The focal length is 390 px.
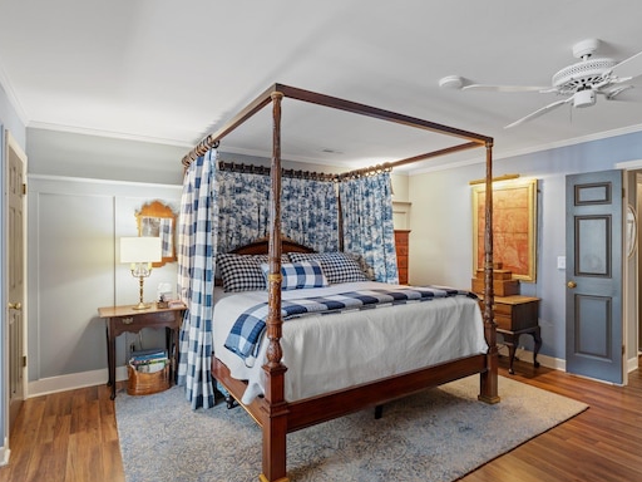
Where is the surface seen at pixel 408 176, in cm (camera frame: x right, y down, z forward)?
(134, -99, 600)

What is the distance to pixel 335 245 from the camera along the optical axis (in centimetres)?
503

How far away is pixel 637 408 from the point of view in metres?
3.21

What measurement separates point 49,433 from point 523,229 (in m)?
4.88

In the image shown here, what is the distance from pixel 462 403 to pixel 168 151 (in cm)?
369

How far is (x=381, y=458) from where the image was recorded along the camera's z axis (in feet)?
8.00

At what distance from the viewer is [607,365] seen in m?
3.81

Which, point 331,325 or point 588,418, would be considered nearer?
point 331,325

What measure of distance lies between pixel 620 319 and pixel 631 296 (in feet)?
1.79

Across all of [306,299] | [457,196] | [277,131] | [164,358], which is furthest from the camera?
[457,196]

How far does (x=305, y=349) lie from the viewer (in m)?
2.32

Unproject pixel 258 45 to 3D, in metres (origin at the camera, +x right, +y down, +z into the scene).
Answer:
(-0.35, -1.08, 2.16)

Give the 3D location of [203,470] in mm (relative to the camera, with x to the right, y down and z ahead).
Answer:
(-704, 1371, 2303)

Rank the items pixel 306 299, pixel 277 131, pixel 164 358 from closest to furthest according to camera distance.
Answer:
pixel 277 131, pixel 306 299, pixel 164 358

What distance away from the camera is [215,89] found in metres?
2.78

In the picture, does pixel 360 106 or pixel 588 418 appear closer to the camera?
pixel 360 106

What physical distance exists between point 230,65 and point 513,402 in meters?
3.40

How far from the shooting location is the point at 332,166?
17.4 ft

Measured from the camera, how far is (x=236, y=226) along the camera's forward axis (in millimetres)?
4317

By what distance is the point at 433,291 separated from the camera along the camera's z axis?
10.5 ft

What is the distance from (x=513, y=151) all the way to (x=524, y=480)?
3605 millimetres

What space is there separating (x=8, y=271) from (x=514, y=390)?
13.5ft

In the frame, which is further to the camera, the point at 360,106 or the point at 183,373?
the point at 183,373
